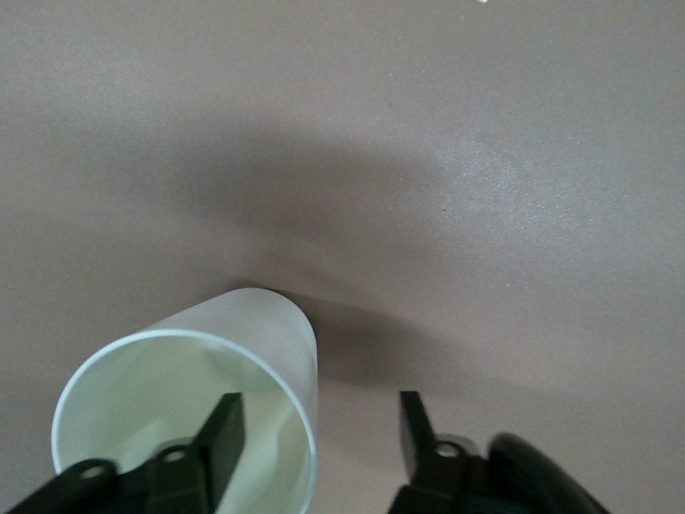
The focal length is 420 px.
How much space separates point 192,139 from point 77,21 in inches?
2.76

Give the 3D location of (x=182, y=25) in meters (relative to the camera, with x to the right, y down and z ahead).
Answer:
(-0.069, -0.099, 0.175)

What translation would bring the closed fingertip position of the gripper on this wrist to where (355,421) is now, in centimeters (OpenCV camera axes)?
(1.6, 1.8, 3.4)

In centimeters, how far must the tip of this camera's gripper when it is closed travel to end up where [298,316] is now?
3.9

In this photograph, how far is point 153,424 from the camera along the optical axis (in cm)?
15.4

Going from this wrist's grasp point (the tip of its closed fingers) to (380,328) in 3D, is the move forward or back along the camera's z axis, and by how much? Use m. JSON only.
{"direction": "forward", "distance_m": 0.025}

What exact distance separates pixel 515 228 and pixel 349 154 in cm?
7.7

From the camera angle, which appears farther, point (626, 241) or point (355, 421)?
point (355, 421)

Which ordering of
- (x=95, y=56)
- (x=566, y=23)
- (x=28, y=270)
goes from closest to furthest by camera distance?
1. (x=566, y=23)
2. (x=95, y=56)
3. (x=28, y=270)

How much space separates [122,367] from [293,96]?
124 millimetres

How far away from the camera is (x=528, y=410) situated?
0.19 m

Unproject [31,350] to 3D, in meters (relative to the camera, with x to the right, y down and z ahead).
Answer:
(-0.160, 0.047, 0.209)

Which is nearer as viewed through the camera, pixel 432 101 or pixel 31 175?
pixel 432 101

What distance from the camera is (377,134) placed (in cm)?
17.4

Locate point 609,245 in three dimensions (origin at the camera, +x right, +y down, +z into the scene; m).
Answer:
(0.111, -0.005, 0.173)

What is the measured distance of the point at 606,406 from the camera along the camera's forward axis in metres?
0.18

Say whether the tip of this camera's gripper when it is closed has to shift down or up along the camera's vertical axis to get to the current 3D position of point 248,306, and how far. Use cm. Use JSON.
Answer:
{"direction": "up", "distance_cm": 4.2}

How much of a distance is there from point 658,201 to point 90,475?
217 mm

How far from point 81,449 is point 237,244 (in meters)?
0.10

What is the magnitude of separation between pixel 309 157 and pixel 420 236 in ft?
0.19

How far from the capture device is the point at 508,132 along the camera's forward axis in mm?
169

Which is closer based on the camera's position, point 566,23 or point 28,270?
point 566,23

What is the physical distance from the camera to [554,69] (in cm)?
16.3

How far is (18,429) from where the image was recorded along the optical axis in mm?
218

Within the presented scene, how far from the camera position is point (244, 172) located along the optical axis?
0.599ft

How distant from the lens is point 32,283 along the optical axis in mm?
202

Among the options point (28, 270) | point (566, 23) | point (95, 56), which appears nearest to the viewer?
point (566, 23)
